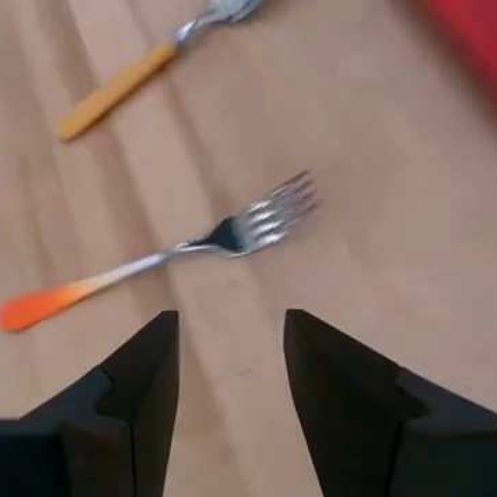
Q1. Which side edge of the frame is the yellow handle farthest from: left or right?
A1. right

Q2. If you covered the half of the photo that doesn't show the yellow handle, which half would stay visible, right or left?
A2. left

